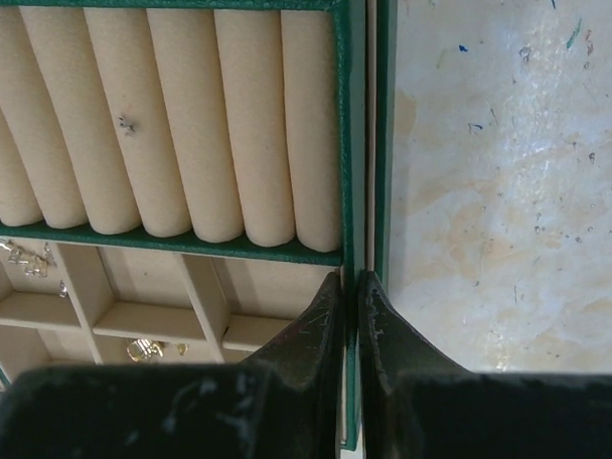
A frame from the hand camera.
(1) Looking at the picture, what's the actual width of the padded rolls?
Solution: About 1.3 cm.
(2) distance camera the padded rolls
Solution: About 11.4 cm.
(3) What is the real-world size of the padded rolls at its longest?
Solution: About 6.1 cm.
